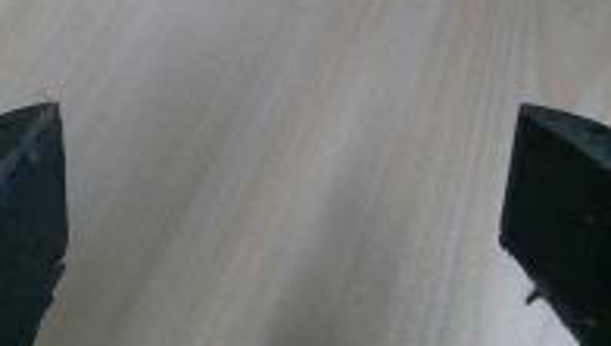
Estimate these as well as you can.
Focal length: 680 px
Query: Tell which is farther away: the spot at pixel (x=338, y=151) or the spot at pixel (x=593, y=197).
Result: From the camera's viewpoint, the farther of the spot at pixel (x=338, y=151) and the spot at pixel (x=593, y=197) is the spot at pixel (x=338, y=151).
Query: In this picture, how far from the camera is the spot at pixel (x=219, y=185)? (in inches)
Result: The photo places the spot at pixel (x=219, y=185) at a depth of 6.7 inches.
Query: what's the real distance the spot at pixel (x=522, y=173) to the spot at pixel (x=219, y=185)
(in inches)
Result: A straight line from the spot at pixel (x=522, y=173) to the spot at pixel (x=219, y=185) would be 3.5 inches long.
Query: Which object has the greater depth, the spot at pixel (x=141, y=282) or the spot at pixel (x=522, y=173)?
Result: Comparing the spot at pixel (x=141, y=282) with the spot at pixel (x=522, y=173), the object at greater depth is the spot at pixel (x=141, y=282).
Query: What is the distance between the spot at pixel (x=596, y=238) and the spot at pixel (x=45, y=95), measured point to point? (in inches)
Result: The vector from the spot at pixel (x=596, y=238) to the spot at pixel (x=45, y=95) has a length of 5.7 inches.
